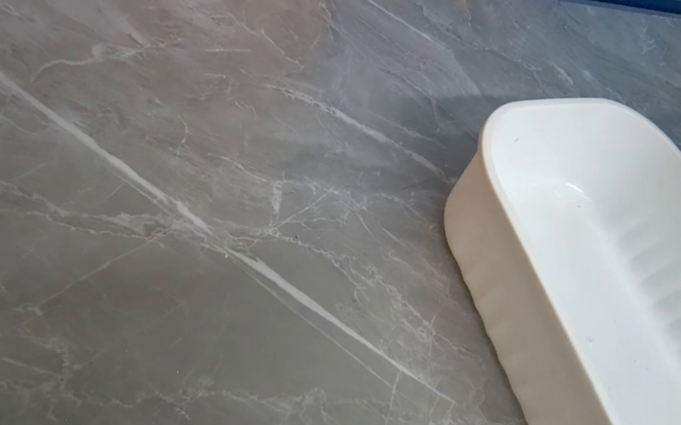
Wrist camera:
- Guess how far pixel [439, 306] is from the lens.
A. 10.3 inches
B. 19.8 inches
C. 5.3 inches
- A
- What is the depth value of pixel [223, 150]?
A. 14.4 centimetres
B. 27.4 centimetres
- B
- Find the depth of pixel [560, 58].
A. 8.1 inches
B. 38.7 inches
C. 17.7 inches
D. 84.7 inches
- C
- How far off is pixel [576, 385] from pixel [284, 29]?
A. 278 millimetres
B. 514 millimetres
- A
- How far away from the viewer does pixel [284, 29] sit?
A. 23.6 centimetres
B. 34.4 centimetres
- B
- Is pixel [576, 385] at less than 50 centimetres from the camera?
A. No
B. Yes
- B
